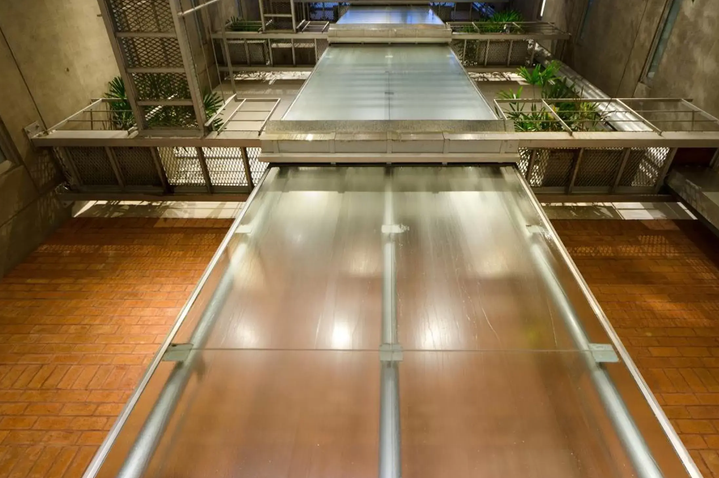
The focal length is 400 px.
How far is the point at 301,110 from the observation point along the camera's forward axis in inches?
148

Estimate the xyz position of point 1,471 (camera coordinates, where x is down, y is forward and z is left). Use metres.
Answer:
(1.52, 3.01, 2.33)

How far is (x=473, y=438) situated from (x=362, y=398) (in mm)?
450

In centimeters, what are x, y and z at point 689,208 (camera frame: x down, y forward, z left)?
(-36, 430, -389)

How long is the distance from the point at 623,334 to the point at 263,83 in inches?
321

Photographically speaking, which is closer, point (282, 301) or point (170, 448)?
point (170, 448)

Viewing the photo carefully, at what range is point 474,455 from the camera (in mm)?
1437

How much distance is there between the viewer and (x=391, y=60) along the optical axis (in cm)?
541

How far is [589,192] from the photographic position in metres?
4.58

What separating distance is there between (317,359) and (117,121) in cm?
503

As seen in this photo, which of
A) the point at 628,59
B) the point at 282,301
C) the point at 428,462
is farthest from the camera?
the point at 628,59

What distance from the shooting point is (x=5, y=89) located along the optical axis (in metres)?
4.57

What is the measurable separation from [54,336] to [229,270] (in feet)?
8.38

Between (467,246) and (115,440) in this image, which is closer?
(115,440)

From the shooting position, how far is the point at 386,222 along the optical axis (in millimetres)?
2678

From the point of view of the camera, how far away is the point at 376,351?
1.82m

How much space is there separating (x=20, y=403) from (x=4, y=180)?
2.46m

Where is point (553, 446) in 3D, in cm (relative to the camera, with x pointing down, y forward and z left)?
(76, 144, -72)

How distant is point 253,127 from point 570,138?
356 cm

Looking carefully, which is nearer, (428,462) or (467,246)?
(428,462)

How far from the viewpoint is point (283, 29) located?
31.1 ft

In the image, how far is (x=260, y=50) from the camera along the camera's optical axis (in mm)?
9416

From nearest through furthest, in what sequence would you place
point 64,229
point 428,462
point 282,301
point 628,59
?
point 428,462, point 282,301, point 64,229, point 628,59
